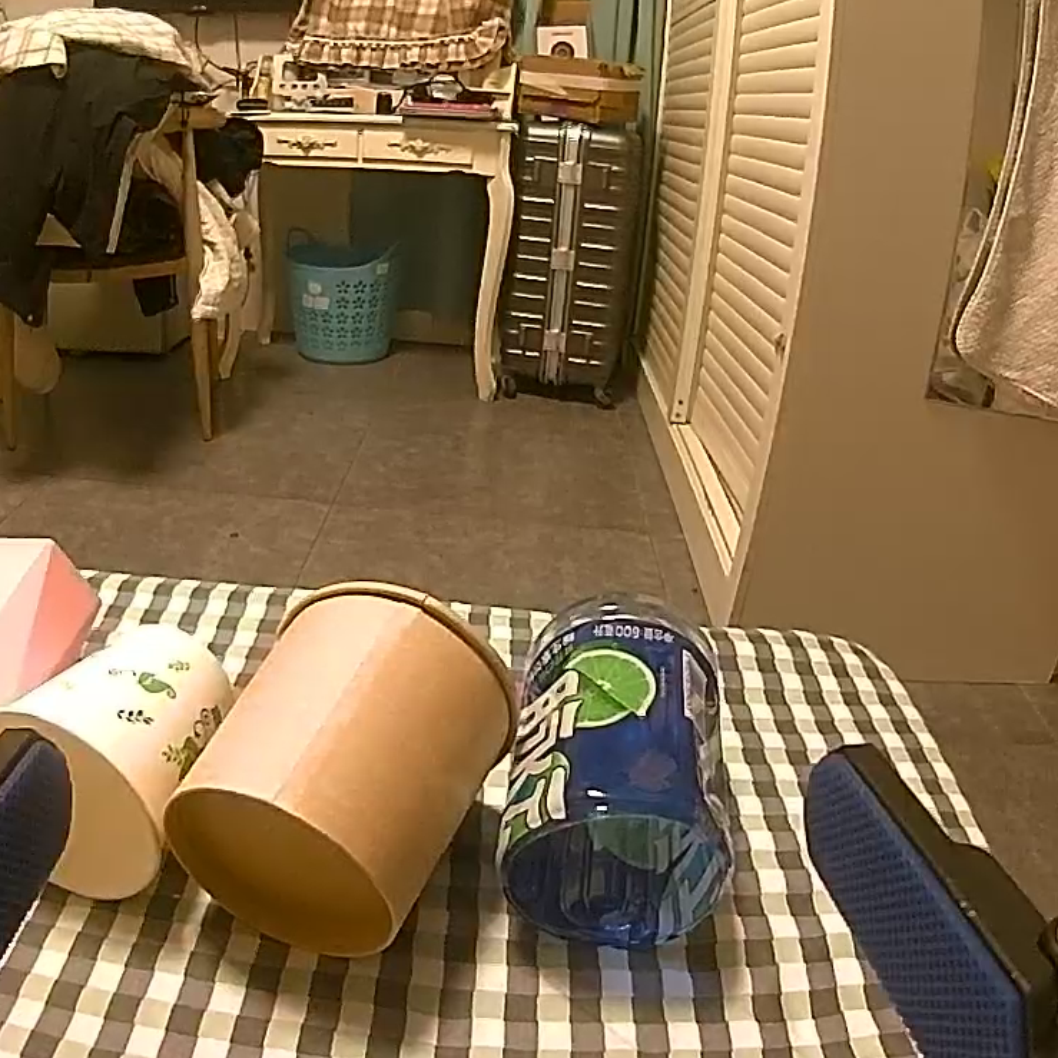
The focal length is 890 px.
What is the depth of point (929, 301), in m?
0.96
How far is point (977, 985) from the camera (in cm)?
6.1
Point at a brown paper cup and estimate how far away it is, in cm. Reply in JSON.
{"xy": [351, 756], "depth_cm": 22.2}
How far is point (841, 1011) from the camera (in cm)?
21.2
